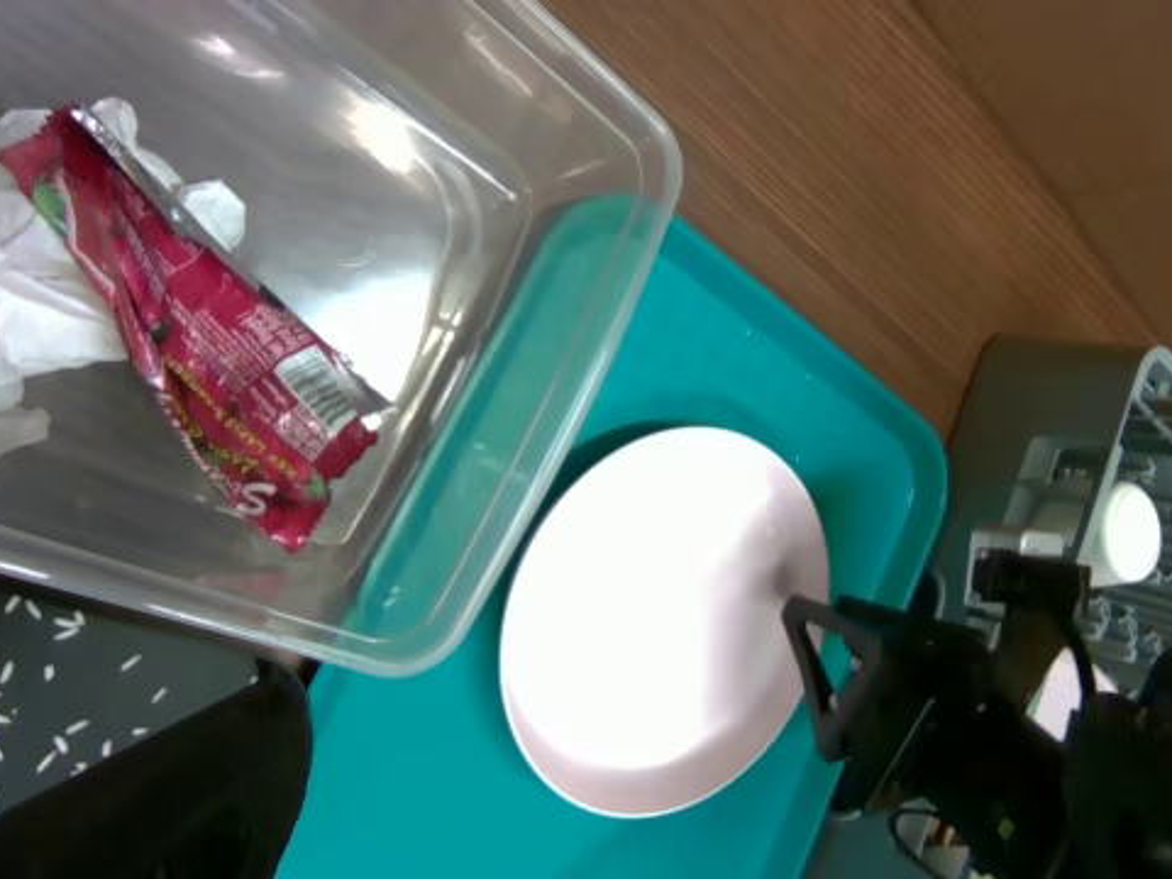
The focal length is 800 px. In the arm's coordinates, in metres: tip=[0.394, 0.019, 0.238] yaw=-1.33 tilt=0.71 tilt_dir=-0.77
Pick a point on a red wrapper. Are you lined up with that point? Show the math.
Red wrapper: at (257, 387)
Where the gripper would land if it went straight down: (315, 483)
Offset right in the image ≈ -0.016 m
Offset up in the image ≈ 0.033 m
Image right, in the arm's axes = (cos(yaw), sin(yaw)) = (cos(-1.33), sin(-1.33)) = (0.238, -0.971)
Image up, in the arm's axes = (-sin(yaw), cos(yaw)) = (0.971, 0.238)
Move = offset right * image right + offset up * image up = -0.016 * (0.238, -0.971) + 0.033 * (0.971, 0.238) = (0.028, 0.023) m
New position = tip + move = (0.394, 0.019) + (0.028, 0.023) = (0.422, 0.042) m
Length of the move = sqrt(0.028^2 + 0.023^2) = 0.036 m
Lined up (within 0.02 m)? 0.036 >= 0.02, so no
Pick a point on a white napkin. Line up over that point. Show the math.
White napkin: at (8, 313)
Where the gripper would land if it went straight down: (315, 483)
Offset right in the image ≈ -0.078 m
Offset up in the image ≈ 0.053 m
Image right, in the arm's axes = (cos(yaw), sin(yaw)) = (cos(-1.33), sin(-1.33)) = (0.238, -0.971)
Image up, in the arm's axes = (-sin(yaw), cos(yaw)) = (0.971, 0.238)
Move = offset right * image right + offset up * image up = -0.078 * (0.238, -0.971) + 0.053 * (0.971, 0.238) = (0.033, 0.088) m
New position = tip + move = (0.394, 0.019) + (0.033, 0.088) = (0.427, 0.107) m
Length of the move = sqrt(0.033^2 + 0.088^2) = 0.094 m
Lined up before moving (within 0.02 m)? 0.094 >= 0.02, so no
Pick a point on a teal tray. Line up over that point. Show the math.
Teal tray: at (430, 804)
Where the gripper would land if it went straight down: (315, 483)
Offset right in the image ≈ 0.045 m
Offset up in the image ≈ -0.145 m
Image right, in the arm's axes = (cos(yaw), sin(yaw)) = (cos(-1.33), sin(-1.33)) = (0.238, -0.971)
Image up, in the arm's axes = (-sin(yaw), cos(yaw)) = (0.971, 0.238)
Move = offset right * image right + offset up * image up = 0.045 * (0.238, -0.971) + (-0.145) * (0.971, 0.238) = (-0.130, -0.078) m
New position = tip + move = (0.394, 0.019) + (-0.130, -0.078) = (0.264, -0.059) m
Length of the move = sqrt((-0.130)^2 + (-0.078)^2) = 0.152 m
Lined up before moving (within 0.02 m)? 0.152 >= 0.02, so no
